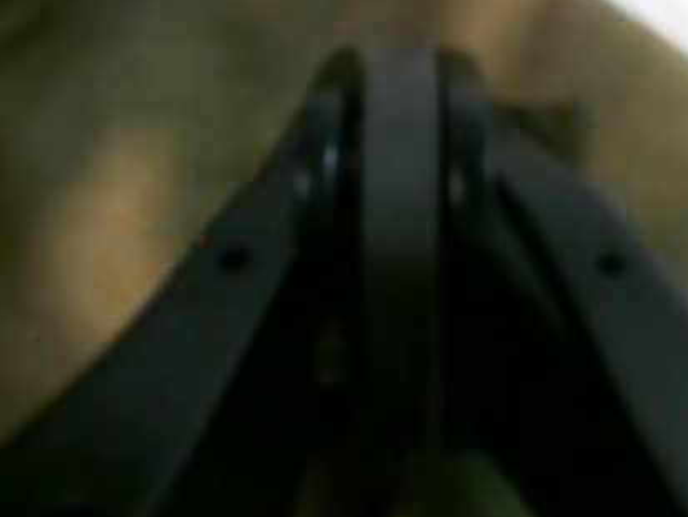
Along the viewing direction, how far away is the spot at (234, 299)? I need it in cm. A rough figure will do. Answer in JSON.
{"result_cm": 8}
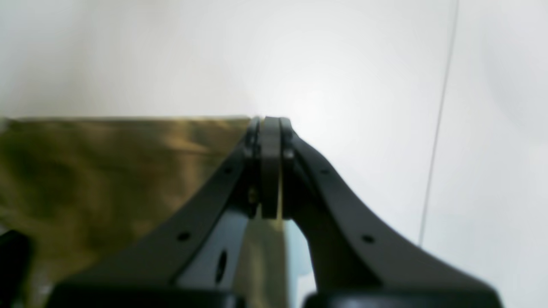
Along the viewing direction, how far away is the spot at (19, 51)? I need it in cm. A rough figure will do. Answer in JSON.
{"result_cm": 18}
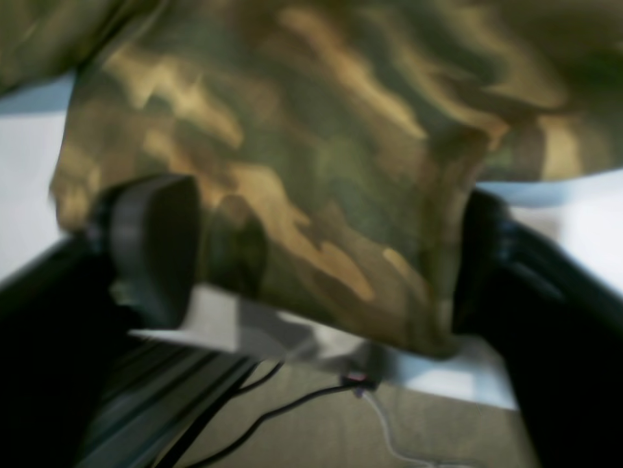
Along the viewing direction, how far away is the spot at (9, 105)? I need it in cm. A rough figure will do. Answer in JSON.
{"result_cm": 18}
